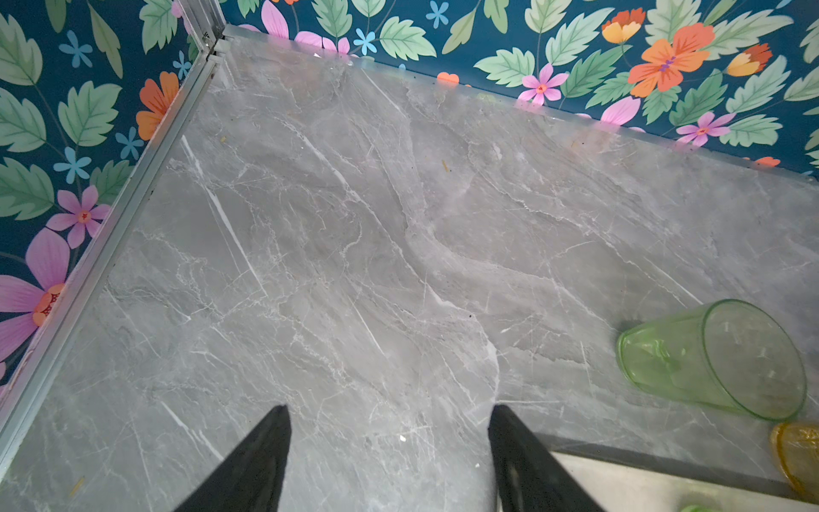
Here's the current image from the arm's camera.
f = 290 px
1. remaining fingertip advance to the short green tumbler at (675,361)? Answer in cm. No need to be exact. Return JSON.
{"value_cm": 11}
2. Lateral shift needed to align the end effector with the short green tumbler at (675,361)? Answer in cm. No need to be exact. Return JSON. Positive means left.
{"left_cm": -24}
